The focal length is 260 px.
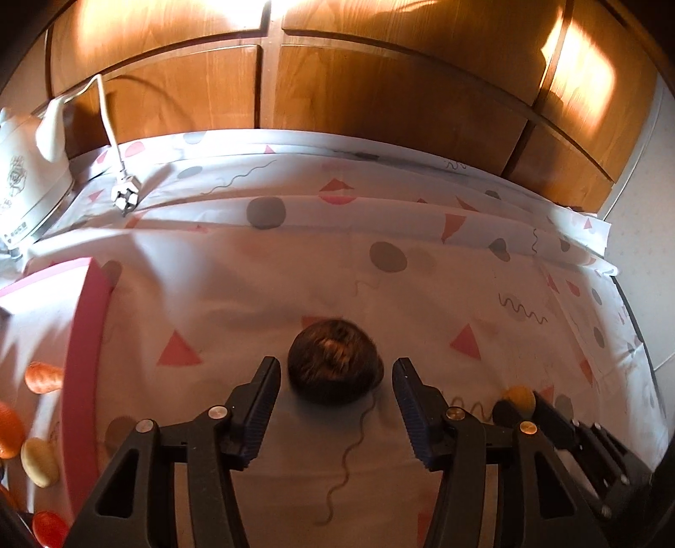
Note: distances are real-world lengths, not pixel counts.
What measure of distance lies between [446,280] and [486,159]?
0.276 metres

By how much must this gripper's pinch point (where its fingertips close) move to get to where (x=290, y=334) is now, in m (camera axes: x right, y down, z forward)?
(-0.025, -0.011, 0.016)

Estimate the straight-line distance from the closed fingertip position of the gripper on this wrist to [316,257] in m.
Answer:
0.081

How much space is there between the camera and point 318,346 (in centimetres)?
12.3

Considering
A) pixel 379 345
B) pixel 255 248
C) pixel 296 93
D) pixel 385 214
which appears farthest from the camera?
pixel 296 93

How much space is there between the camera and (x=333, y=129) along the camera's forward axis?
0.287m

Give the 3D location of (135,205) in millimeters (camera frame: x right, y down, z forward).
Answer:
(-203, -90, 194)

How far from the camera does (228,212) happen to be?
7.27 inches

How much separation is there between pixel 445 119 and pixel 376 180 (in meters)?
0.158

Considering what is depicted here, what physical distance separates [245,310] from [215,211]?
93 millimetres

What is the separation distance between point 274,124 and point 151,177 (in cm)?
16.7

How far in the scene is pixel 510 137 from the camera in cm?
27.8

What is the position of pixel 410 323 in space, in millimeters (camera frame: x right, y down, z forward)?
(50, 20, 166)

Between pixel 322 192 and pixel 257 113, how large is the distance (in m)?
0.161

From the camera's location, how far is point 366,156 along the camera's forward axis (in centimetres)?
29.6

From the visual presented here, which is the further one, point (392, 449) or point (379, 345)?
point (379, 345)

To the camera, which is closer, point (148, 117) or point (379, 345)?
point (379, 345)

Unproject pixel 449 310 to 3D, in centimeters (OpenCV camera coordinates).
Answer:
(8.4, 1.3, 17.8)

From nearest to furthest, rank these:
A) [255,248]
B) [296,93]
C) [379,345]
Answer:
[379,345] → [255,248] → [296,93]

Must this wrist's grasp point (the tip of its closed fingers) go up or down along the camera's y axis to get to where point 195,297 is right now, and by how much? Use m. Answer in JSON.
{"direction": "up", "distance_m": 0.033}

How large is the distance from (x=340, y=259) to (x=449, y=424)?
0.140 meters

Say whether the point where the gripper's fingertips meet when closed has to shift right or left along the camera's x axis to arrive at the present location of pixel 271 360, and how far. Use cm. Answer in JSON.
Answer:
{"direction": "left", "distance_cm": 2.8}

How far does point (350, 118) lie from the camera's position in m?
0.275

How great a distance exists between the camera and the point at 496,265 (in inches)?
8.72

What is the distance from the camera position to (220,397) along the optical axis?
4.57 inches

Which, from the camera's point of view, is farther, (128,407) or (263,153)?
(263,153)

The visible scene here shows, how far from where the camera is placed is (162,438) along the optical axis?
0.200 feet
